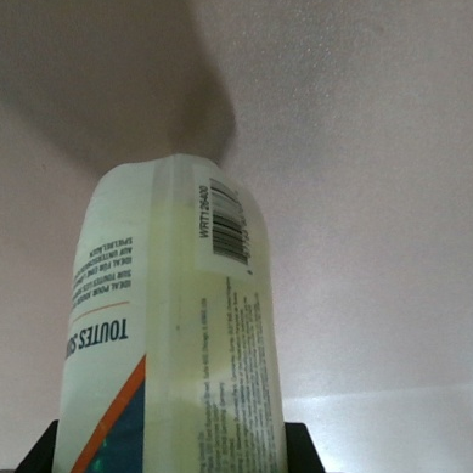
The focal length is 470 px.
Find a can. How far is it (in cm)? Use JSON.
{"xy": [168, 384], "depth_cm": 11.3}
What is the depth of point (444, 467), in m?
0.721
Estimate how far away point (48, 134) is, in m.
0.194
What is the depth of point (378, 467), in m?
0.705
